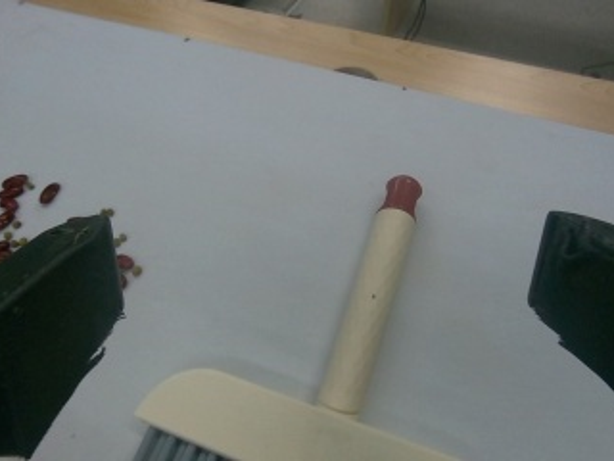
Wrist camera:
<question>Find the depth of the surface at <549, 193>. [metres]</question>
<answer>around 0.272 m</answer>
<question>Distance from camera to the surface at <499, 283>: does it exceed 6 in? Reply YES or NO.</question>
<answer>YES</answer>
